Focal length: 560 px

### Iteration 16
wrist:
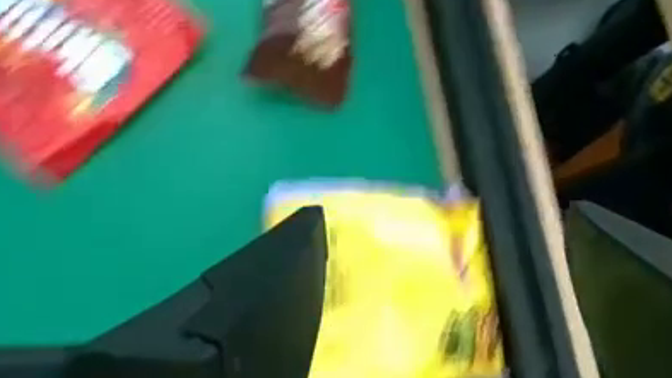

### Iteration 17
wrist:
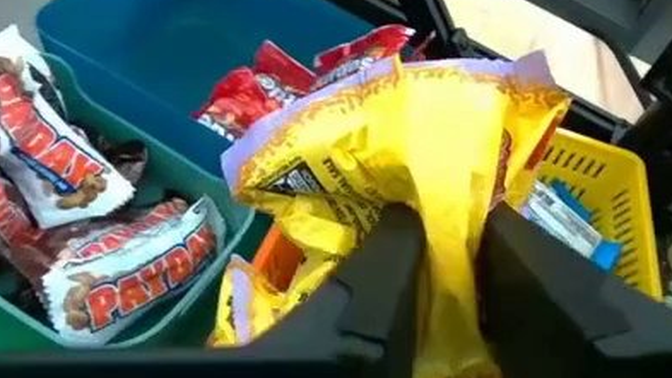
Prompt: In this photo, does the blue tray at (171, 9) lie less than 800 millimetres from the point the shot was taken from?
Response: yes

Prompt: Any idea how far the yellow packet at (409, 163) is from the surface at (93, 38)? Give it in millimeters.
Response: 288

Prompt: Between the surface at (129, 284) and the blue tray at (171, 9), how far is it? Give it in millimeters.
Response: 213

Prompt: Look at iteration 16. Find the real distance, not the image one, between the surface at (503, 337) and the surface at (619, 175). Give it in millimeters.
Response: 465

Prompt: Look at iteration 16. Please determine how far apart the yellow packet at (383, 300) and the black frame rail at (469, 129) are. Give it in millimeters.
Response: 70

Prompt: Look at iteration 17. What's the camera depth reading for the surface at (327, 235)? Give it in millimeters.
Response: 109

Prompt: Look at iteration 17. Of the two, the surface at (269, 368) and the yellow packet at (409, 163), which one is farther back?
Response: yellow packet at (409, 163)

